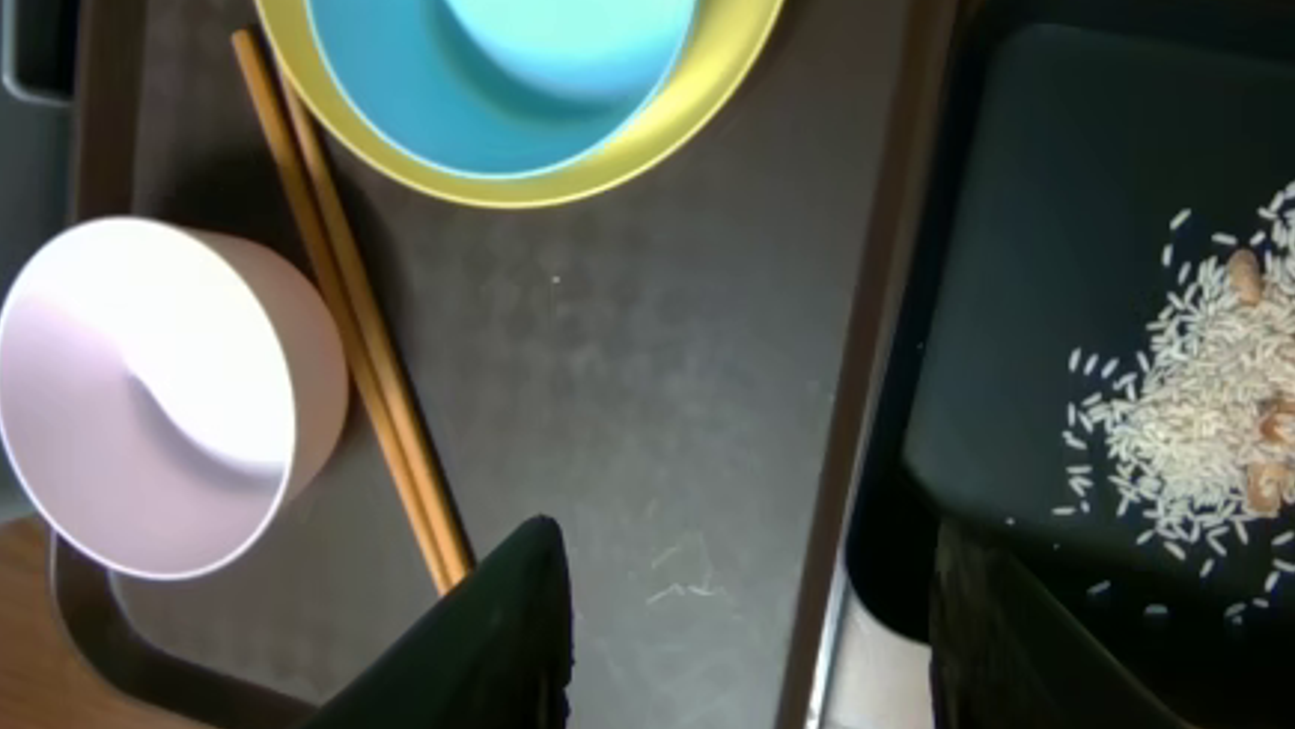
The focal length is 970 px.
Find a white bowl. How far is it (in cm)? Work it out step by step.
Pixel: (153, 400)
Edges: (45, 520), (270, 250)
Span in the image = √((270 - 45)² + (520 - 250)²) = 351 px
Actual span ≈ 12.1 cm
Depth = focal length · actual span / span in the image = 970 · 12.1 / 351 = 33.4 cm
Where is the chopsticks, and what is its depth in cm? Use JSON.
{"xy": [346, 310], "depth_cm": 33.9}
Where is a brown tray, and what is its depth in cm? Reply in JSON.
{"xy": [659, 400], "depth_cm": 31.8}
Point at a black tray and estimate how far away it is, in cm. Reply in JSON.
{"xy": [1105, 162], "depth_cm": 28.0}
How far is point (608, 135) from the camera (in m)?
0.261
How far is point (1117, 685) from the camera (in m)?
0.063
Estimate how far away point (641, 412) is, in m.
0.320
